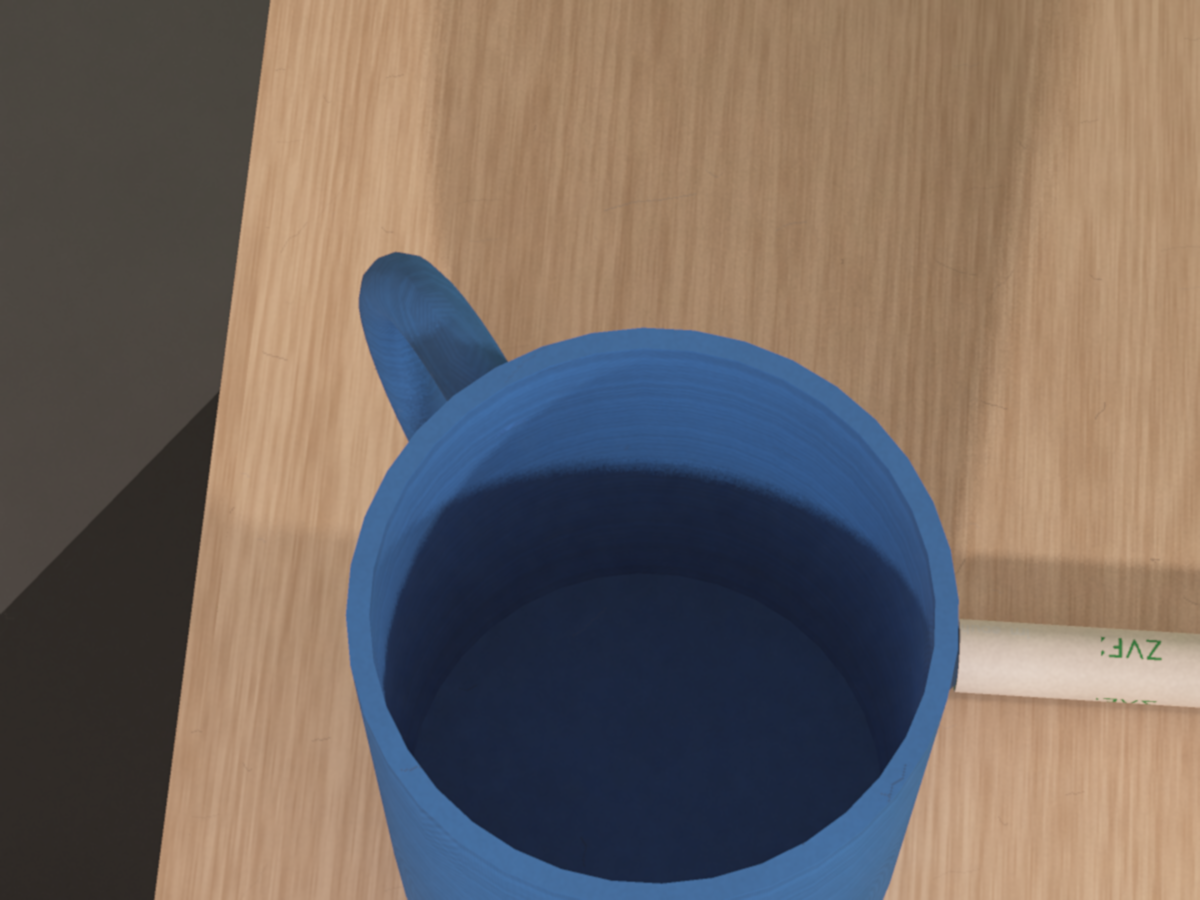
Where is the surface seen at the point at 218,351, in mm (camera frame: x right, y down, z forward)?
(-94, -24, 811)

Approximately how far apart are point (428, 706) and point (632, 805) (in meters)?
0.035

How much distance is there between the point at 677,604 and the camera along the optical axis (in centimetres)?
51.2

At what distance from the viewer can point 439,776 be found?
50.1 centimetres

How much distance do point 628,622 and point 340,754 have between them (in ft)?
0.161

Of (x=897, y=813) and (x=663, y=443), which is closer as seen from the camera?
(x=897, y=813)

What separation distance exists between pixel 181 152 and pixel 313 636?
34.0cm

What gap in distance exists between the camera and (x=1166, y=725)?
50.8 cm

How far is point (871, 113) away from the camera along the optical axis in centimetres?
54.9

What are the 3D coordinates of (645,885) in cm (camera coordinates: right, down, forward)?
(0.6, 5.4, 40.6)

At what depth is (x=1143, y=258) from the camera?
0.539 metres

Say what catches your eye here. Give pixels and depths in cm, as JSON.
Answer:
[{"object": "mug", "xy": [639, 616], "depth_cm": 51.1}]

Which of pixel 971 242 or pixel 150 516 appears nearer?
pixel 971 242

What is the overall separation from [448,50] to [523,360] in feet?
0.440

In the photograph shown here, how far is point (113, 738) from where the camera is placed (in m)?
0.773

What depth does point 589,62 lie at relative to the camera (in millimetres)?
553

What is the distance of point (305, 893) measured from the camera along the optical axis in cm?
49.9

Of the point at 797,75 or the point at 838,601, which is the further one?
the point at 797,75
